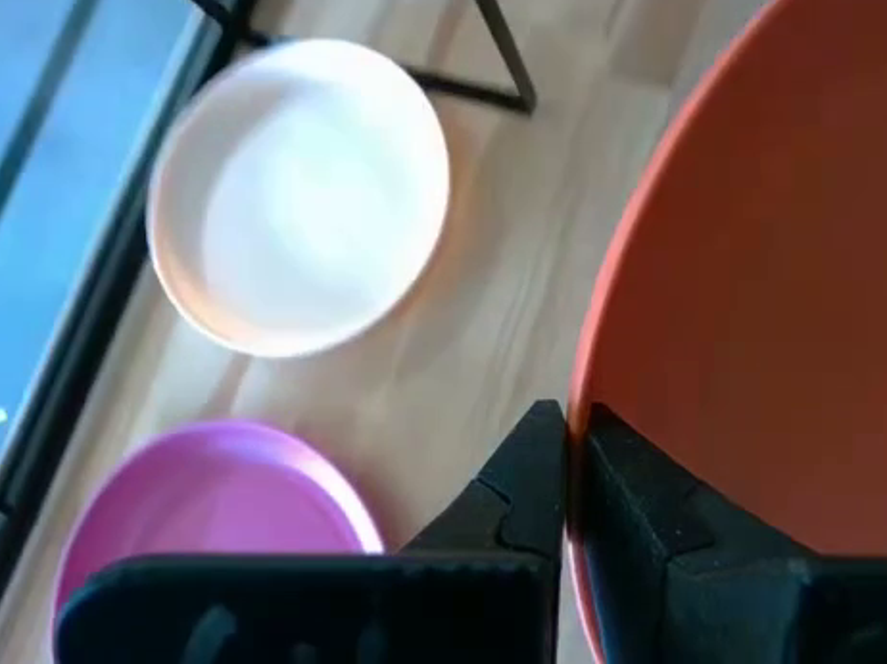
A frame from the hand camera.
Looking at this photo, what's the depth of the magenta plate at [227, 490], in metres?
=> approx. 0.346 metres
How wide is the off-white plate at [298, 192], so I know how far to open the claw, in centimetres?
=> approx. 18.8 centimetres
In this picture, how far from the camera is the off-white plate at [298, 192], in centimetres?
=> approx. 37.4 centimetres
